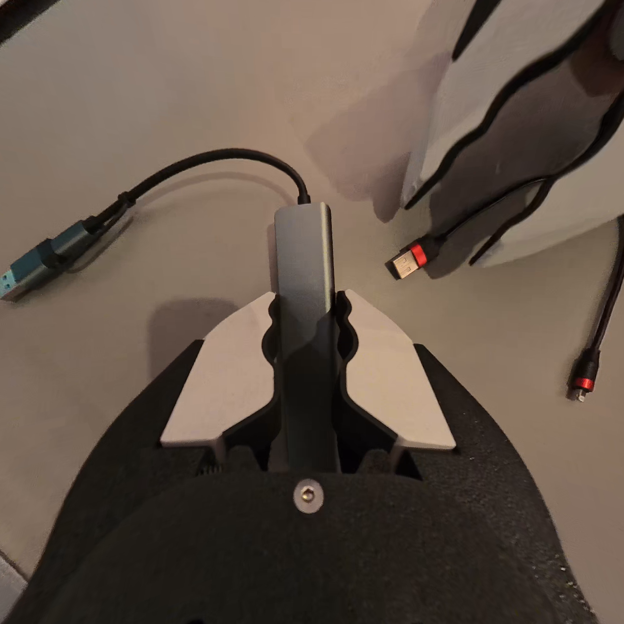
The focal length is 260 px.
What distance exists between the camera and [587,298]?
165 millimetres

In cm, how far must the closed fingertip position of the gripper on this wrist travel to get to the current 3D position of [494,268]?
11.6

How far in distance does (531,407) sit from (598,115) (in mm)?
195

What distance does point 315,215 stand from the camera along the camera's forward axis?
127 mm

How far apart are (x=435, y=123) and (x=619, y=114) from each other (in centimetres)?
5.6

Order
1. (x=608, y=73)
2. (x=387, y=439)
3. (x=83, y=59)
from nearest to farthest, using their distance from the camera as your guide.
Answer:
1. (x=387, y=439)
2. (x=608, y=73)
3. (x=83, y=59)

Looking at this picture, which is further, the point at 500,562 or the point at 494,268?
the point at 494,268

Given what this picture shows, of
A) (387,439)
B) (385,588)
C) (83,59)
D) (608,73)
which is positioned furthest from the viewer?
(83,59)

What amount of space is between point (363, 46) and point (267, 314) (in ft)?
0.58

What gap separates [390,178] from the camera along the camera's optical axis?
157mm

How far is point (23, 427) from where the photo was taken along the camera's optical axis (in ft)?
0.43

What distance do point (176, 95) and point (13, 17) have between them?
0.09 m

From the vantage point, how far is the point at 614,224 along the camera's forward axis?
6.66 inches

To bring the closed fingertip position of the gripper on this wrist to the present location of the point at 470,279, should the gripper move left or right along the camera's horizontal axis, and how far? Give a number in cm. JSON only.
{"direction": "right", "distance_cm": 9.7}

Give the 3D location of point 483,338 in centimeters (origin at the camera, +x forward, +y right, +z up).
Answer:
(15.8, 10.4, -1.6)

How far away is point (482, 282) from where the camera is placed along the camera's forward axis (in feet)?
0.52

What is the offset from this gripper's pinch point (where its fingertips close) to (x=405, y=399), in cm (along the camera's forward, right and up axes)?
(-7.1, 2.7, -3.3)

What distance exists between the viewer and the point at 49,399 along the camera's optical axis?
0.13m

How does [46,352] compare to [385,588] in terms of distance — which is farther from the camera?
[46,352]

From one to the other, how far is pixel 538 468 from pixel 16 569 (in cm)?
28.5

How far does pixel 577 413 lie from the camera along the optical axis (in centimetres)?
16.1

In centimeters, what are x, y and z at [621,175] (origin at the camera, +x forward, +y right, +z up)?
(8.7, 10.4, 4.6)

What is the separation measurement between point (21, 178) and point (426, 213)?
8.78 inches

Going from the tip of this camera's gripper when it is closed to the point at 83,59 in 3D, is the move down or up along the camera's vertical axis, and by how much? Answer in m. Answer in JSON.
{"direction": "up", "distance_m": 0.129}

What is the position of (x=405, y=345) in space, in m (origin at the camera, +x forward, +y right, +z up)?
(0.092, 0.033, -0.012)

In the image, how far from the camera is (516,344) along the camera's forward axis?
16.0 centimetres

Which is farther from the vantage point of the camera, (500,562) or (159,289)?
(159,289)
